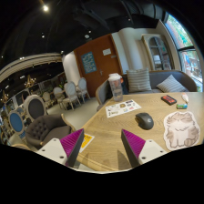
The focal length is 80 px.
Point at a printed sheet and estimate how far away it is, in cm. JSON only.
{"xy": [122, 108], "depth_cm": 51.0}
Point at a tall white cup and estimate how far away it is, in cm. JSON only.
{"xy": [116, 87], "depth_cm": 58.7}
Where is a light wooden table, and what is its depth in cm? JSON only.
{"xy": [109, 132], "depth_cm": 34.2}
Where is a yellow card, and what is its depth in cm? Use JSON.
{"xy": [87, 139], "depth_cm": 32.7}
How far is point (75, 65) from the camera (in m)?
3.19
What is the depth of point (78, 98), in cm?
367.0
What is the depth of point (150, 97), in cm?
54.5
